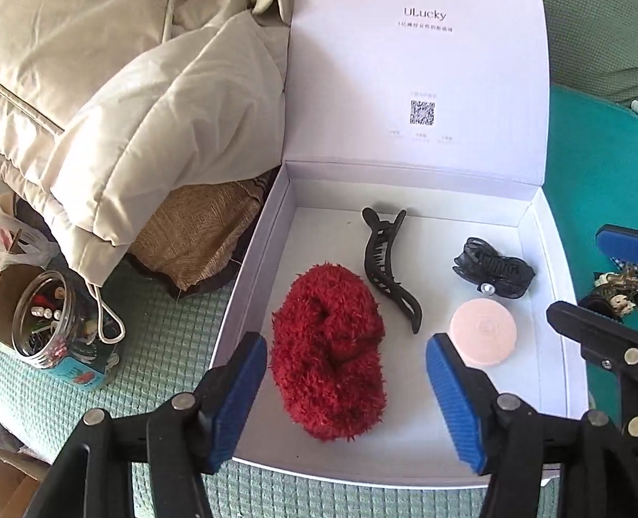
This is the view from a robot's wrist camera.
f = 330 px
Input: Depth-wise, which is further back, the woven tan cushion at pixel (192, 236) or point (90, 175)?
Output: the woven tan cushion at pixel (192, 236)
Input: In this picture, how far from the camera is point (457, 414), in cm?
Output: about 8.1 cm
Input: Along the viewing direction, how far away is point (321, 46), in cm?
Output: about 23.0 cm
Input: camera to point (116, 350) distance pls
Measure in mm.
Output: about 242 mm
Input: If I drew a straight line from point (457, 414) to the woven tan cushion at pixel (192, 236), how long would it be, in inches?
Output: about 9.7 in
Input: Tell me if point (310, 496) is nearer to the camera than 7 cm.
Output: no
